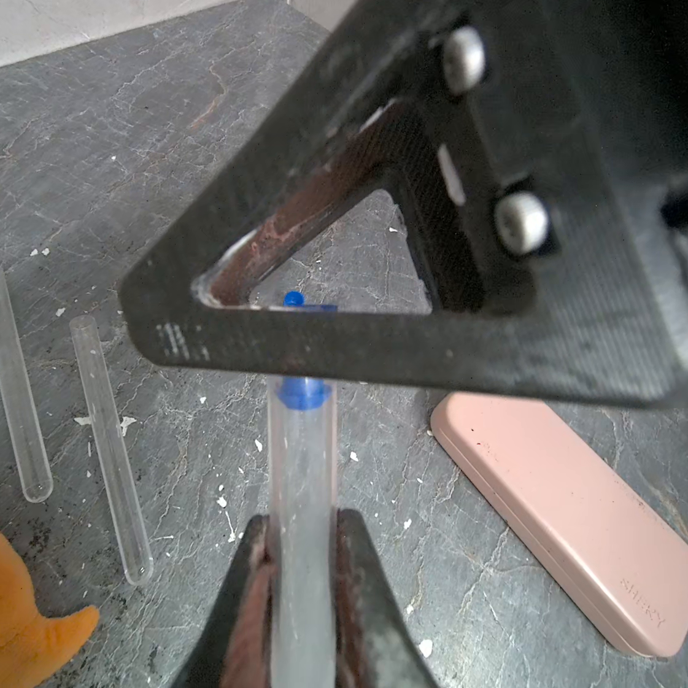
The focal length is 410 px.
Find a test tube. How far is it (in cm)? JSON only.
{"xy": [87, 344], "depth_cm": 26.8}
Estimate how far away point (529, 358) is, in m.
0.055
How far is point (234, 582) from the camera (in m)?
0.073
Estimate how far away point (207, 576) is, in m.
0.218
